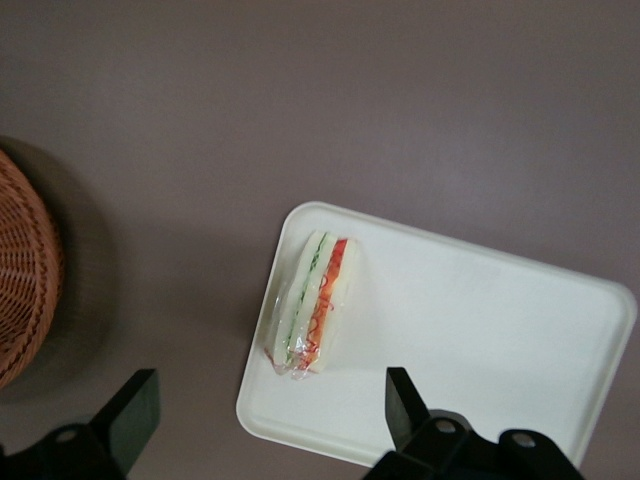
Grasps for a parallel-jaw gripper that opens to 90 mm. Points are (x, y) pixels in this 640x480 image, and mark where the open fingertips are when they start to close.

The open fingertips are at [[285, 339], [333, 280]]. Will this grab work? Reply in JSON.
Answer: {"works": false, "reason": "too_narrow"}

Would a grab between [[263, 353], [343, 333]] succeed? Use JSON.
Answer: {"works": true}

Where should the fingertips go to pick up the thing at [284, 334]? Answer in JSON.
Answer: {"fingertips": [[271, 301], [347, 319]]}

